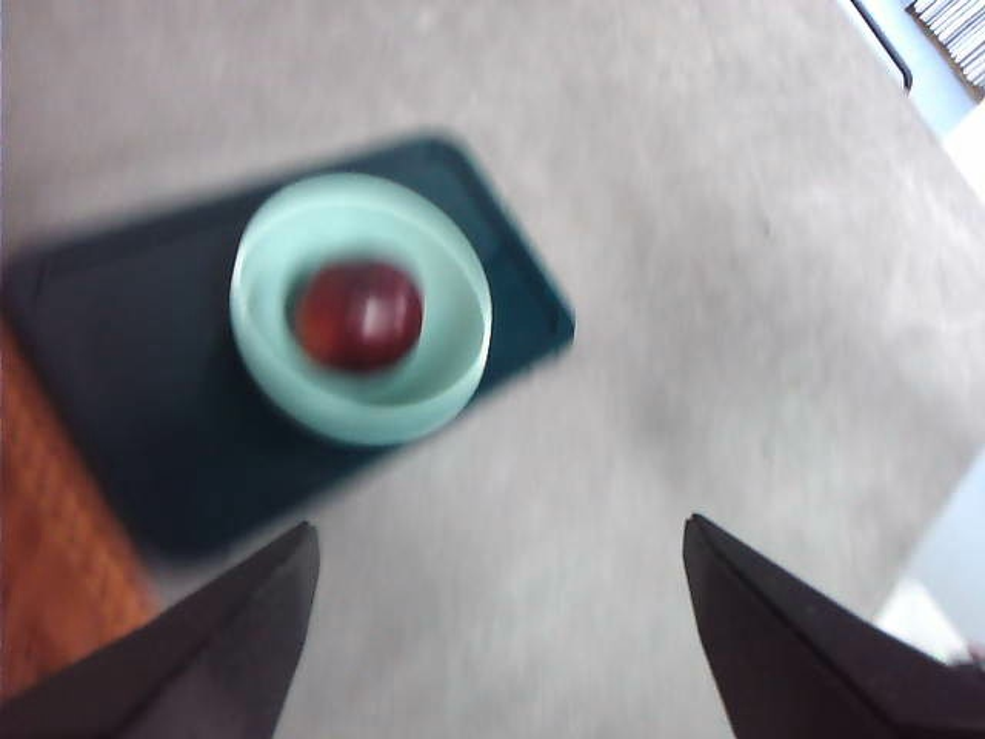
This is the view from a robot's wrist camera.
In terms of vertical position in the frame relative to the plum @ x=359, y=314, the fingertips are further down.
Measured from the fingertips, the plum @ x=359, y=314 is 22.2 centimetres away.
